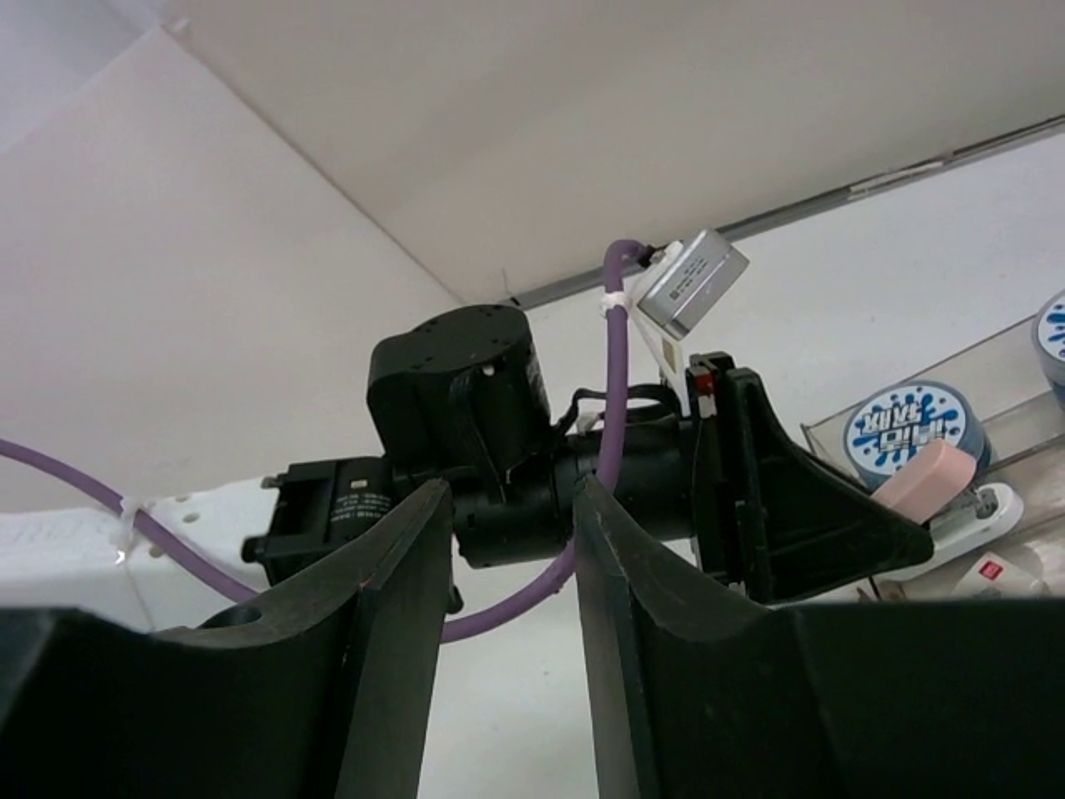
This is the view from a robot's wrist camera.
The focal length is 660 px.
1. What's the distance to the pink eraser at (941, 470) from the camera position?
10.7 inches
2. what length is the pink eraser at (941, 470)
1.4 inches
